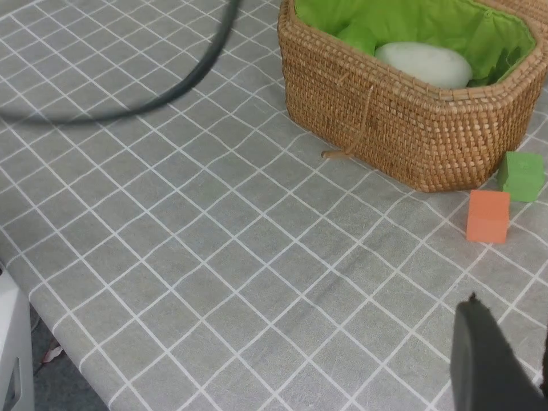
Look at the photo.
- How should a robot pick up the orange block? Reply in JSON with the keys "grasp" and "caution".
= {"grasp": "close the fingers on two opposite sides of the block", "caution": "avoid bumping the basket and the other block nearby"}
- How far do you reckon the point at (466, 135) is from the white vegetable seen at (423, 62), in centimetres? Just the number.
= 12.4
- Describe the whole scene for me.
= A woven container with a fabric lining sits on a grey surface marked with a grid of pale lines, and a smooth rounded item rests inside it. Two small colored blocks are next to the container. A dark cable curves across the upper left, and dark gripper parts show at the lower right.
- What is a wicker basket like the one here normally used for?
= It is normally used for holding, storing or carrying things.
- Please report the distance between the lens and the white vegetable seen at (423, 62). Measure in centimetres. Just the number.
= 54.8
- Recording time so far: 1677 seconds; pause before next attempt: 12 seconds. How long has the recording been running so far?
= The recording has been running for 1677 seconds.
